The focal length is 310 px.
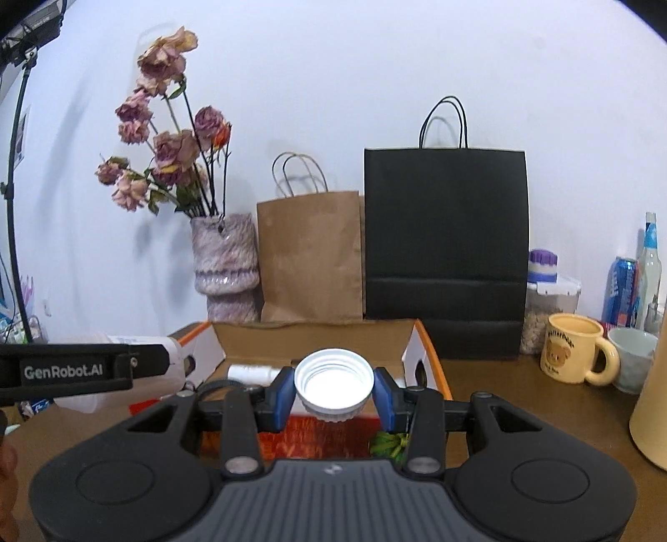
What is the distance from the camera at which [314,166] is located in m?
0.558

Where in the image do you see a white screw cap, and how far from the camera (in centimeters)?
(334,382), 13.4 centimeters

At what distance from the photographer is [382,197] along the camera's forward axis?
1.445 ft

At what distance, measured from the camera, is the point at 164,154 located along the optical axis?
402mm

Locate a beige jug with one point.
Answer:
[650,396]

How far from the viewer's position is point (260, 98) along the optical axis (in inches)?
21.32

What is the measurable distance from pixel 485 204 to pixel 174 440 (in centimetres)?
45.4

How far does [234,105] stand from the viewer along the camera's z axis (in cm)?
56.0

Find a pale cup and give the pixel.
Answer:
(632, 359)

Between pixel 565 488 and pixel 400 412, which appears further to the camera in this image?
pixel 400 412

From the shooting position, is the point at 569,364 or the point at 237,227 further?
the point at 237,227

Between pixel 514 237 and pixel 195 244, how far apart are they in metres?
0.541

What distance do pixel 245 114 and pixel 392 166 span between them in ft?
1.214

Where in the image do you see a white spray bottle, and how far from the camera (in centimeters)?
(252, 372), 39.7 centimeters

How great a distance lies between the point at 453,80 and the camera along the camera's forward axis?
43.9cm

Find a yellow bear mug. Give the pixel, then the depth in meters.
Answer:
(577, 355), 0.325 meters

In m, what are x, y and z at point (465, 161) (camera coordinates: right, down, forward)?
(0.189, -0.203, 0.391)

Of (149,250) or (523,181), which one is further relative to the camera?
(149,250)

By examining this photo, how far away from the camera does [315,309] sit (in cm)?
54.9

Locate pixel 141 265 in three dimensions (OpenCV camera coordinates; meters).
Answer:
(-0.548, -0.099, 0.753)

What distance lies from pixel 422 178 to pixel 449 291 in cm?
17.2

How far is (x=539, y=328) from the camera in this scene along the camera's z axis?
16.57 inches
